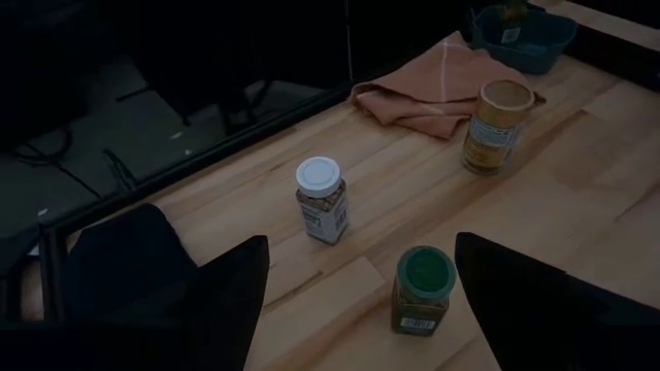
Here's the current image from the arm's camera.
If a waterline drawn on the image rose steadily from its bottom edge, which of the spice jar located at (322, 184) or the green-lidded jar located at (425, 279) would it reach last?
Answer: the spice jar
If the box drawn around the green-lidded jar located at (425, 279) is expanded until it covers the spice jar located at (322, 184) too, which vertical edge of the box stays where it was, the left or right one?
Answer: right
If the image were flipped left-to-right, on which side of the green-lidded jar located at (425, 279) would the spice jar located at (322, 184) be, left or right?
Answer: right
